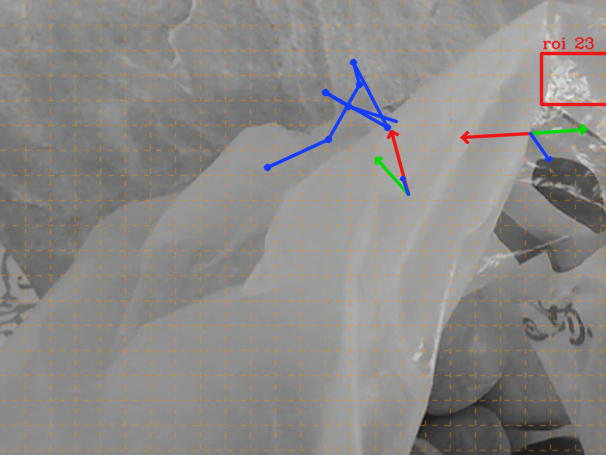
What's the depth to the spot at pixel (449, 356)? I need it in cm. Looks like 25.8 centimeters.
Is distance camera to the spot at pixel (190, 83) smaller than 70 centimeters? Yes.
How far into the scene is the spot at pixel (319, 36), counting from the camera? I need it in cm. I'd estimate 41.6 centimeters.
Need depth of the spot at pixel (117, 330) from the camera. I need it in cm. Close to 24.7 centimeters.
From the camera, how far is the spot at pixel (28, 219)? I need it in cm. Roughly 25.7 centimeters.
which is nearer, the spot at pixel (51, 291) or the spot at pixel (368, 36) The spot at pixel (51, 291) is closer to the camera.
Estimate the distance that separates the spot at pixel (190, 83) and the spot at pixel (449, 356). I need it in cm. The distance is about 20.2 centimeters.
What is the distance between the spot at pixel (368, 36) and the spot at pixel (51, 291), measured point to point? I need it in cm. Roughly 30.1 centimeters in a straight line.
